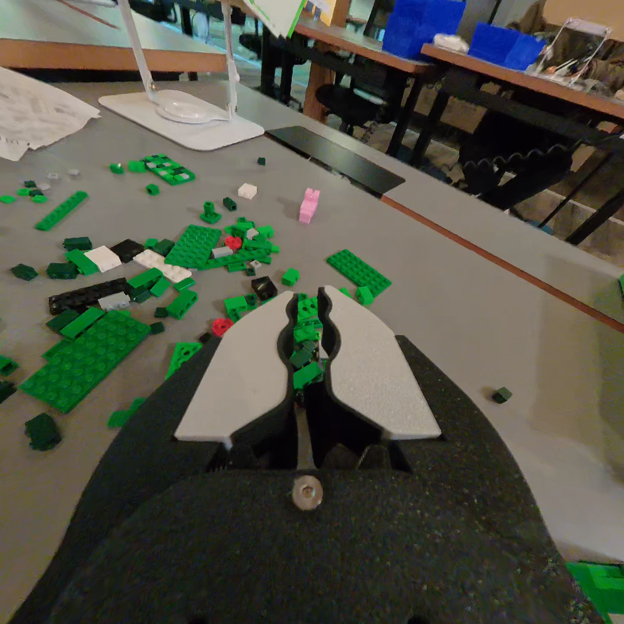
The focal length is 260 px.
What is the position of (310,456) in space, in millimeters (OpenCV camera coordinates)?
(-1, 87, 158)

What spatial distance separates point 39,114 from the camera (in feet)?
1.116

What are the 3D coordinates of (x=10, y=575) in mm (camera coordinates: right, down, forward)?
(-125, 109, 108)

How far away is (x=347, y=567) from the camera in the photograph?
41 millimetres

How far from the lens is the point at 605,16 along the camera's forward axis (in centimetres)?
89.3

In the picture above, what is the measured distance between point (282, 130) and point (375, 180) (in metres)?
0.210

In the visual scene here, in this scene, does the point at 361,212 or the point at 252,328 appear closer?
the point at 252,328

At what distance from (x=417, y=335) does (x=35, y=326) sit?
0.286 m

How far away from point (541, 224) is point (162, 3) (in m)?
4.575

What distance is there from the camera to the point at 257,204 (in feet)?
1.047

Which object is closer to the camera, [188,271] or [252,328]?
[252,328]

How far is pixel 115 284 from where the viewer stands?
0.200 metres

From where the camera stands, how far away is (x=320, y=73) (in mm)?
2302

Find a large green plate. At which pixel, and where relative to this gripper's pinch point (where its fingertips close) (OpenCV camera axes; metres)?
[84,357], offset (-0.140, 0.038, 0.019)

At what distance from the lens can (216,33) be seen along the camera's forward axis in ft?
10.272

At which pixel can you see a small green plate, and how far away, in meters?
(359, 271), 0.271 meters

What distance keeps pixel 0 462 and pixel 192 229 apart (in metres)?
0.208

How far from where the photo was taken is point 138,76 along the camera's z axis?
21.77 inches

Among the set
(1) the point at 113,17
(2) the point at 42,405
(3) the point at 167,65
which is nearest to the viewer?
(2) the point at 42,405
